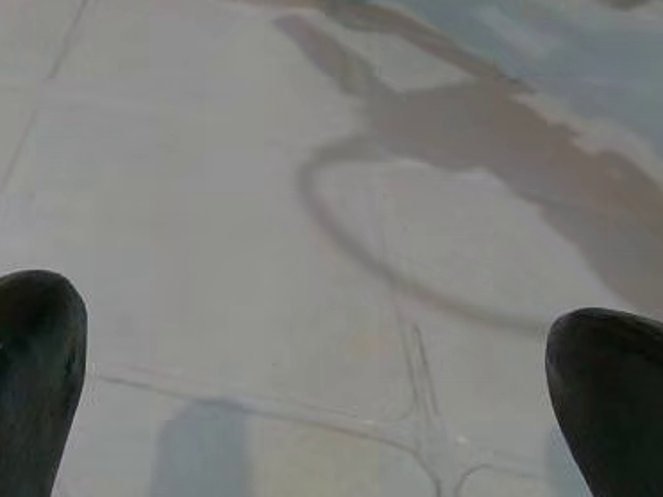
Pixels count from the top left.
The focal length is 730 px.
Where along the depth axis is the spot at column 581, row 390, counting from the camera? No need to be exact. Reply in plain English. -> Somewhere near 0.10 m.
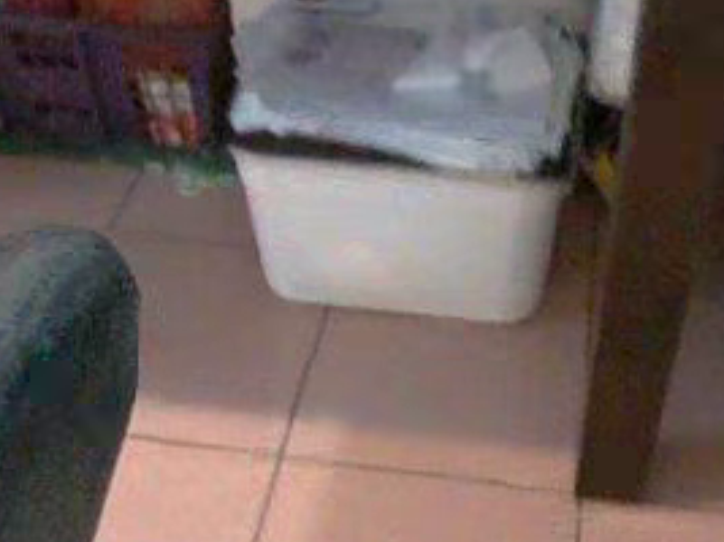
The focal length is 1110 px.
Where along the depth axis is the spot at column 193, row 115, counting from the camera? No need to be exact. Reply in plain English. -> Somewhere near 1.35 m.
